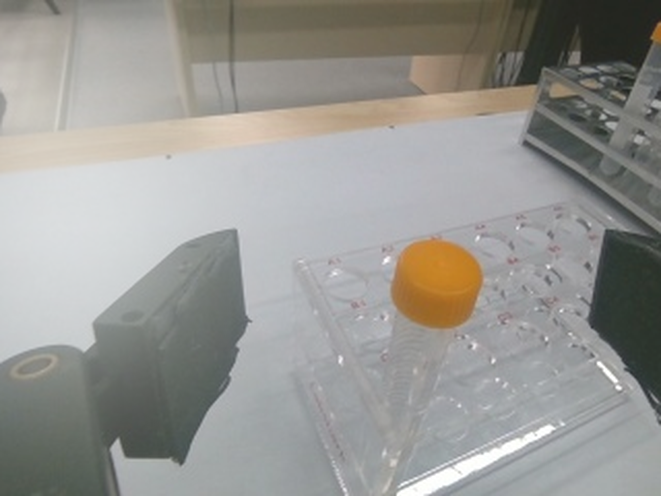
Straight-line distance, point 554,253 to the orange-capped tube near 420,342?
113 millimeters
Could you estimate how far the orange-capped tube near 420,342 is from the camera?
110 millimeters
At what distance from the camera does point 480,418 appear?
160 millimeters
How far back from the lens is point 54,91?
2010 millimeters
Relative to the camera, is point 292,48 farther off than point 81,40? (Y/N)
N
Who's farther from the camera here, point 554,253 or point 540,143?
Point 540,143
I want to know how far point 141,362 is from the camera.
65 millimeters
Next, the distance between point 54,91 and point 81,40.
691 millimeters
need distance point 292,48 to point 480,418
1519 millimeters
